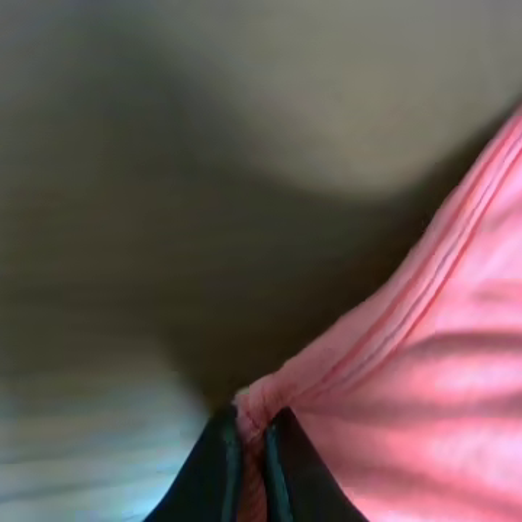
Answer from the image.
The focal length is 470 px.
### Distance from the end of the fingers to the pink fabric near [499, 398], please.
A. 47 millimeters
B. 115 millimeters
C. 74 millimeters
B.

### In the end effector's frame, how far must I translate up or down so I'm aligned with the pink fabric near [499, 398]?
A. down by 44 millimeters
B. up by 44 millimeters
A.

